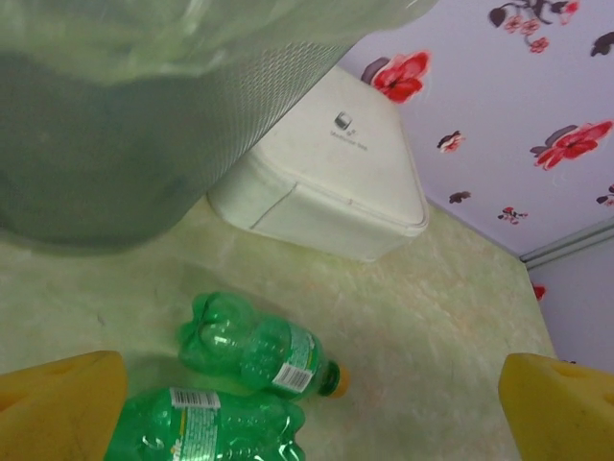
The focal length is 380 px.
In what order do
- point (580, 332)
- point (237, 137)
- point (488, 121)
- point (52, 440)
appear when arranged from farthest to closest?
point (580, 332) > point (488, 121) > point (237, 137) > point (52, 440)

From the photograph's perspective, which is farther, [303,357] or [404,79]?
[404,79]

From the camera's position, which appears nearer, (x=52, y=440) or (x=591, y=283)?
(x=52, y=440)

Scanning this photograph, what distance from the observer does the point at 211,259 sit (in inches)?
13.89

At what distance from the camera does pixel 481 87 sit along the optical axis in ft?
1.778

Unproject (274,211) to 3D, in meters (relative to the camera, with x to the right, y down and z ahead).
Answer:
(-0.031, -0.018, 0.364)

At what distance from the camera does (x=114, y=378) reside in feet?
0.291

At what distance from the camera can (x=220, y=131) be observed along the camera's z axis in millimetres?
195

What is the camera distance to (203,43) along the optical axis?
0.382 feet

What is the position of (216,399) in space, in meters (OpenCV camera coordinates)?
(-0.059, 0.110, 0.245)

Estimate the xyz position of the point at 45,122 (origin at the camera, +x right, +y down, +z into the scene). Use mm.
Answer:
(-114, -47, 163)

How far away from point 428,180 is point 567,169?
244mm

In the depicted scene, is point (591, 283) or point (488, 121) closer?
point (488, 121)

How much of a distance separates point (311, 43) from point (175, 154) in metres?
0.099

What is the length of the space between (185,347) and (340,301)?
20.5 cm

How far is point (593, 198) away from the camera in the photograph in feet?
2.380

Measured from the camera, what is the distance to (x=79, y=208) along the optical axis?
23.2 cm

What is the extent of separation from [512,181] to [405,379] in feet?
1.489

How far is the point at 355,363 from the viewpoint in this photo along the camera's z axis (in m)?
0.403

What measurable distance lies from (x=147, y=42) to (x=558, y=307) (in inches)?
37.66

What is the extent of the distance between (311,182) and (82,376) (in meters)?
0.286

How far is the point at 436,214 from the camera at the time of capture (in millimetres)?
685

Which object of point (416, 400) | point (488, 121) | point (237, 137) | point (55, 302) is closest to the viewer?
point (237, 137)
